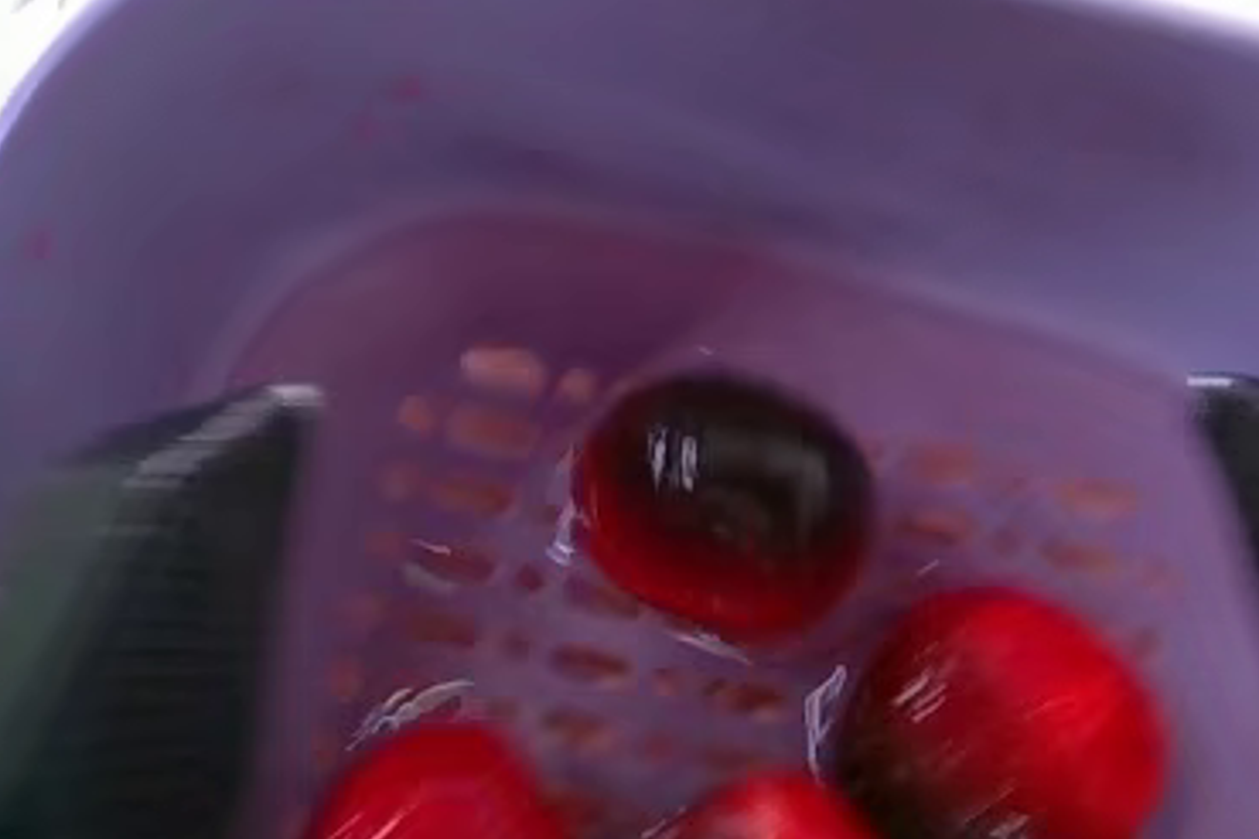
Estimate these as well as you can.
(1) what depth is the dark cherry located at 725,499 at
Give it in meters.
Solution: 0.136 m
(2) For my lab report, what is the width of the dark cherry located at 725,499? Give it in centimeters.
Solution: 3.2 cm
